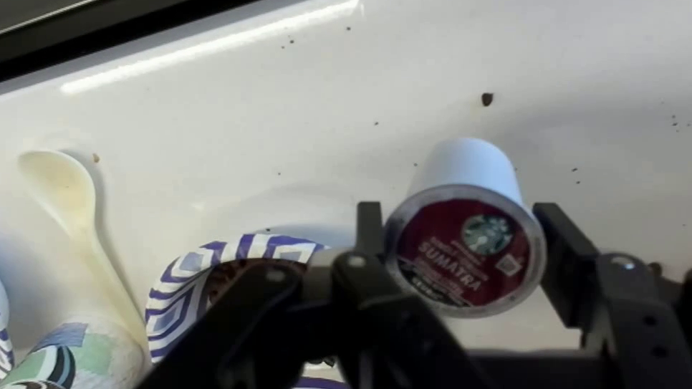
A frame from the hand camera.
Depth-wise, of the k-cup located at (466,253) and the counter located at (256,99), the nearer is the k-cup.
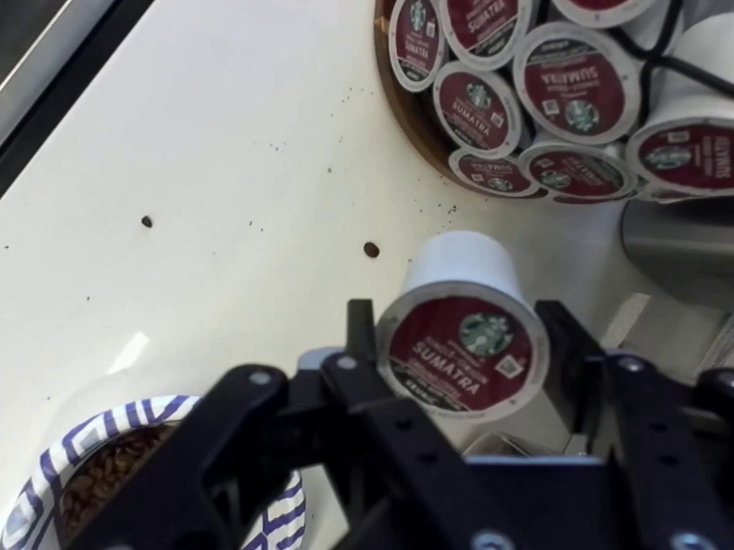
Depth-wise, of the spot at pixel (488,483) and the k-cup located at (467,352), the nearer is the spot at pixel (488,483).
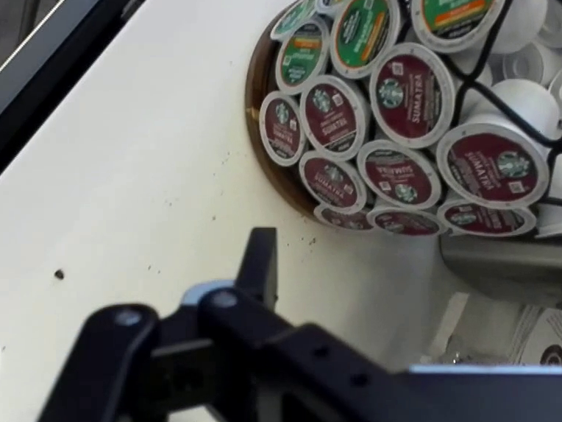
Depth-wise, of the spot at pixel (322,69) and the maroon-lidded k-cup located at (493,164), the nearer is the maroon-lidded k-cup located at (493,164).
